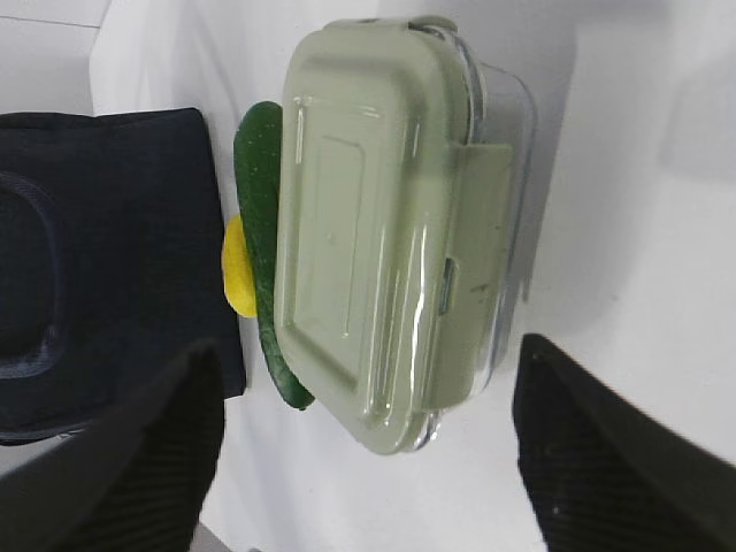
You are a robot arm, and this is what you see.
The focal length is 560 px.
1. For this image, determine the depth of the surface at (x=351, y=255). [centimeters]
20.0cm.
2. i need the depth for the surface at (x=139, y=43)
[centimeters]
61.2cm.
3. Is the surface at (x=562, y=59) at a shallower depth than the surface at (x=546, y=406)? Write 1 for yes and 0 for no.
0
